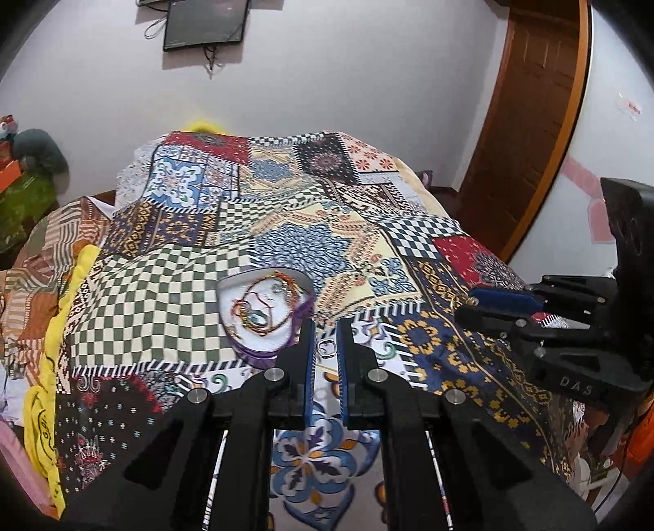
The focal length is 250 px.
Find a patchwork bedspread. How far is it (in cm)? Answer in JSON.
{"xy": [285, 228], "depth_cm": 35.2}
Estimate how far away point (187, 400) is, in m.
0.060
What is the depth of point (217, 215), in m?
0.429
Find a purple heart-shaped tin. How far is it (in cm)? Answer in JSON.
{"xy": [266, 314], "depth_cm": 22.7}
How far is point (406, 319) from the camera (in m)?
0.231
